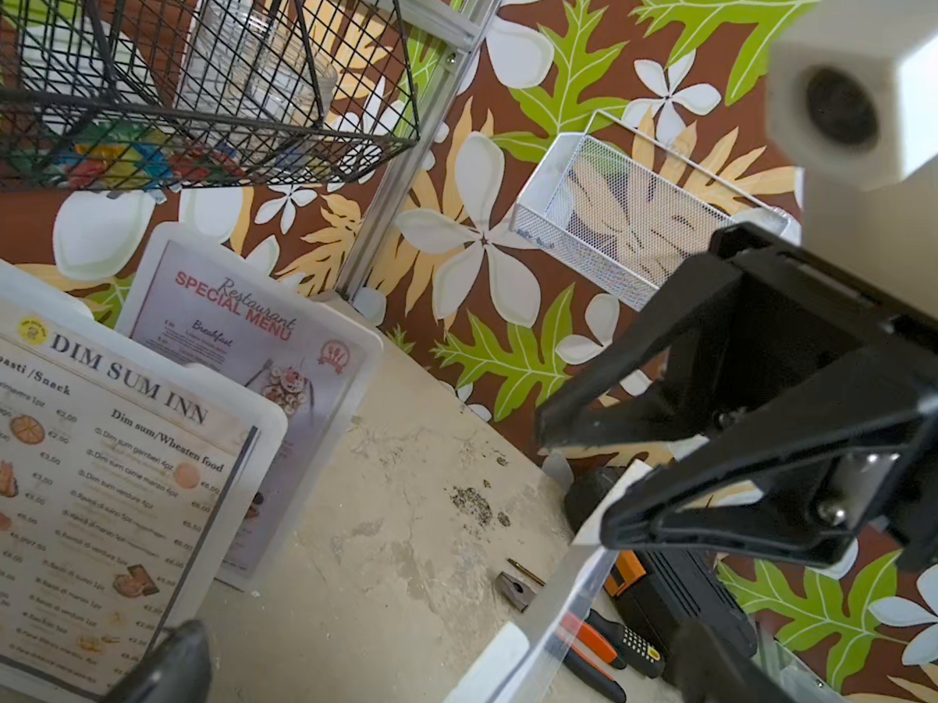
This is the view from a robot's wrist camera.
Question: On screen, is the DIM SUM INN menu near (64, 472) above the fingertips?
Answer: Yes

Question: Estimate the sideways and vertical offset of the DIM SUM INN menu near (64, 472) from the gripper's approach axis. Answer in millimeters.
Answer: 199mm left and 85mm down

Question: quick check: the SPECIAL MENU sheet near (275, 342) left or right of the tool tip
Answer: Left

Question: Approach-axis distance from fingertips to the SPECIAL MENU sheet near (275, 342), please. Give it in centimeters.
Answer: 26.5cm

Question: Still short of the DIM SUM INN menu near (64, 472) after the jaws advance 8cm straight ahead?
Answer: Yes

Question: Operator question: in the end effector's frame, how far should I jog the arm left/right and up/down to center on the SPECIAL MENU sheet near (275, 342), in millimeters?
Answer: 122mm left and 71mm down

